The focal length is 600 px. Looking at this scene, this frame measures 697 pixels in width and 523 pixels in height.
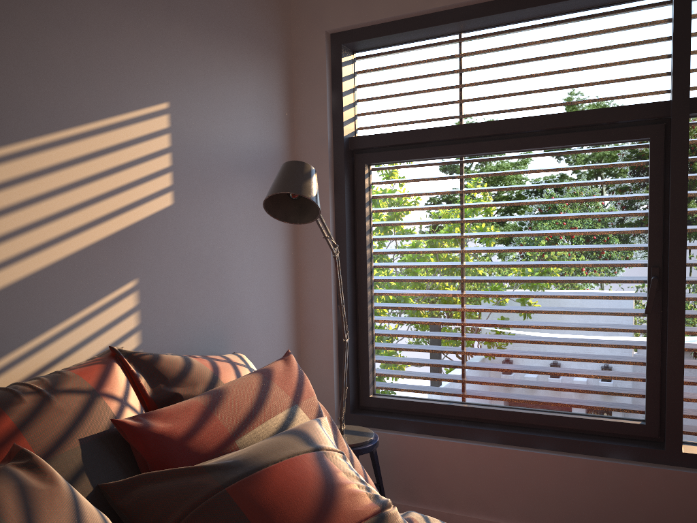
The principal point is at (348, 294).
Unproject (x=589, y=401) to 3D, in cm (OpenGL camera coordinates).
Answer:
(106, -47, -265)

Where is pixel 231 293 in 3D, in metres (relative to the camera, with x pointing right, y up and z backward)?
(-0.50, 0.01, -2.58)

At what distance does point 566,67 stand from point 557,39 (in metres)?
0.13

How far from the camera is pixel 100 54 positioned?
6.42ft

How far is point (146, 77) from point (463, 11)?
4.60 ft

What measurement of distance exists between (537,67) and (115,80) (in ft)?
5.73

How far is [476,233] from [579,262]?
1.56ft

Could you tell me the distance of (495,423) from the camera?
2828 millimetres

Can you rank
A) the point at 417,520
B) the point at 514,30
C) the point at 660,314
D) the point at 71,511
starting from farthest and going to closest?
1. the point at 514,30
2. the point at 660,314
3. the point at 417,520
4. the point at 71,511

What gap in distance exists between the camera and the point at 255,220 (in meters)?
2.73

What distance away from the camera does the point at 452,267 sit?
9.46ft

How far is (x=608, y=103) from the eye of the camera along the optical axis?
2521mm

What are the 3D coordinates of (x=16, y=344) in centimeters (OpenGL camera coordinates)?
(-94, -14, -171)

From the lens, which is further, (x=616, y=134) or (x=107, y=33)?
(x=616, y=134)

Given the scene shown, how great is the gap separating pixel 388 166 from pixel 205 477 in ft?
6.53

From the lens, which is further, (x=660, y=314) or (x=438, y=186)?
(x=438, y=186)

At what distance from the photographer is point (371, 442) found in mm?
2561

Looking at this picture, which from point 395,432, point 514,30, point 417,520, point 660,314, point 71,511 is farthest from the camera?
point 395,432

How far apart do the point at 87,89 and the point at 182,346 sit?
37.8 inches

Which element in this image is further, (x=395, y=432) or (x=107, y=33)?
(x=395, y=432)

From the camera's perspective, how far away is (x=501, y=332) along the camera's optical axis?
2802mm

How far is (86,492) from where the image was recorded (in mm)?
1380

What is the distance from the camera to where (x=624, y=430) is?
8.38 feet
